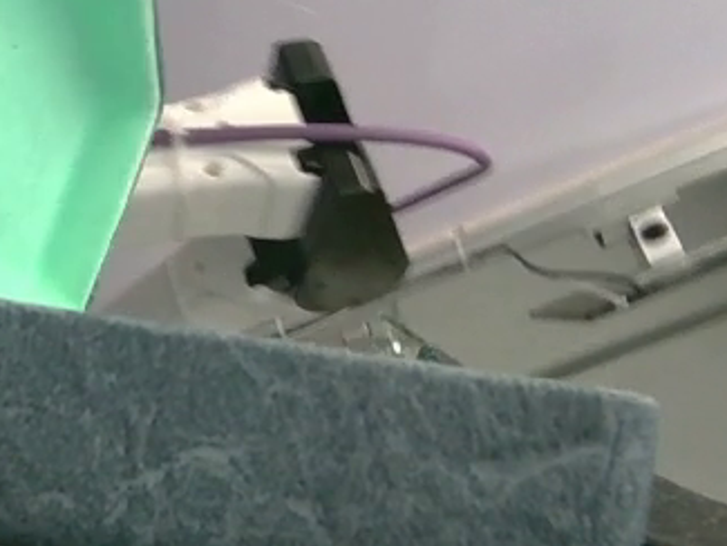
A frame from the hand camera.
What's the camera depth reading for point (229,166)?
about 0.372 m
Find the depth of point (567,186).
about 0.956 m
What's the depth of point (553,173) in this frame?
about 0.949 m
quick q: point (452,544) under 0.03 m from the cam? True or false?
false
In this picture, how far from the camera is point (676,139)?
about 0.948 m
